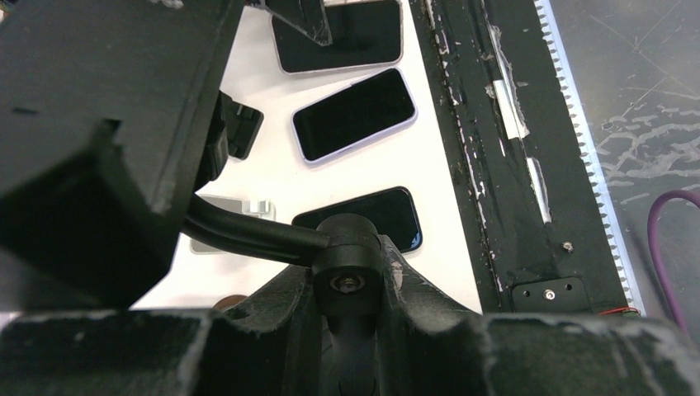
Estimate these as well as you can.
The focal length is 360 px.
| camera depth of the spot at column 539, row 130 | 15.1 in |
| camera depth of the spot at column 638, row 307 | 13.5 in |
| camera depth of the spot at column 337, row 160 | 17.4 in |
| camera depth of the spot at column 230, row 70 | 19.6 in |
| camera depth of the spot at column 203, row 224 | 3.8 in |
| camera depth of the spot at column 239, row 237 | 3.9 in |
